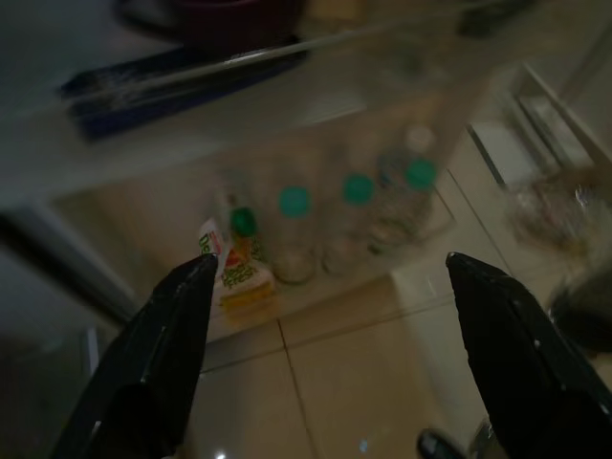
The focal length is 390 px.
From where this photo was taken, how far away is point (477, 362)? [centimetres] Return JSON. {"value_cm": 8.9}
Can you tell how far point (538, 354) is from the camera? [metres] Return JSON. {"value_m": 0.069}
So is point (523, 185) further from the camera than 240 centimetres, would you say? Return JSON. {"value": false}
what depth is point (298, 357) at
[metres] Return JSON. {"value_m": 0.862}
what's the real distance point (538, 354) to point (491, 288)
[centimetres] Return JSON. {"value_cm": 1.8}
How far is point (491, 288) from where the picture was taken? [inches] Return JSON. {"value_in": 3.3}
